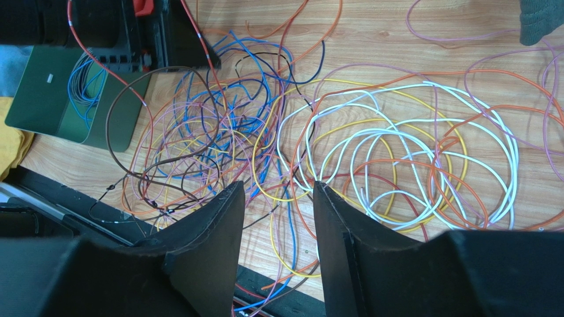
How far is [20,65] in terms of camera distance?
1.479 ft

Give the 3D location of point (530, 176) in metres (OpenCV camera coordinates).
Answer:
(0.188, 0.014, 0.209)

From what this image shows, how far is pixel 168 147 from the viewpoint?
36.7cm

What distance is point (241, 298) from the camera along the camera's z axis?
0.928 ft

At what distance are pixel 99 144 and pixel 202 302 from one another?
1.183 ft

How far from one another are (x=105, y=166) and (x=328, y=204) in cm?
40.6

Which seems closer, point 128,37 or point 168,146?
point 128,37

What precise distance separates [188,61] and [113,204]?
9.37 inches

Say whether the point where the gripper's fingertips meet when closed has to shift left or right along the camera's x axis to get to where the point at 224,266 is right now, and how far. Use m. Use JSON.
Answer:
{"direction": "left", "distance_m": 0.018}

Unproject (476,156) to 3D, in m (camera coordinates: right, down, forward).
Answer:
(0.158, -0.001, 0.225)

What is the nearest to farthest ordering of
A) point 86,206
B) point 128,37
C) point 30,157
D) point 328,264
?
point 328,264 → point 128,37 → point 86,206 → point 30,157

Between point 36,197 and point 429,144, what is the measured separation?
582 mm

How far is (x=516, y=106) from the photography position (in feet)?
0.722

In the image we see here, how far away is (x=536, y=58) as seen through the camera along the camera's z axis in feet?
0.734

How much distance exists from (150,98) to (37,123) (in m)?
0.215

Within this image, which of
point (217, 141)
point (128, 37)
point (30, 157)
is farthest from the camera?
point (30, 157)

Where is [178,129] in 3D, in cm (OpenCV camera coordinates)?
(-12.9, -3.7, 36.6)

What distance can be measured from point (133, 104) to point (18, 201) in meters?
0.281

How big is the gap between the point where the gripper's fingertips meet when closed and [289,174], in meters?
0.138

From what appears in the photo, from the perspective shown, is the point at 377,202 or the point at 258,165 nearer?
the point at 377,202

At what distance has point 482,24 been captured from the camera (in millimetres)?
245

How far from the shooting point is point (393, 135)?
256 millimetres

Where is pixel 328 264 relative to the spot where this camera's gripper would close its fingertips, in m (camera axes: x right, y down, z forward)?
(0.018, 0.020, -0.051)

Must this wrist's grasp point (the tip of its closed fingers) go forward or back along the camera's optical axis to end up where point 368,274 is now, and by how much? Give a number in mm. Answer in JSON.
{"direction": "back", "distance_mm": 95}

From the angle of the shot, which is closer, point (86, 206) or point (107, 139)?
point (107, 139)

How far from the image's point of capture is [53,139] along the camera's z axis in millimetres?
483

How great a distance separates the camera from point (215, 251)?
0.281 feet
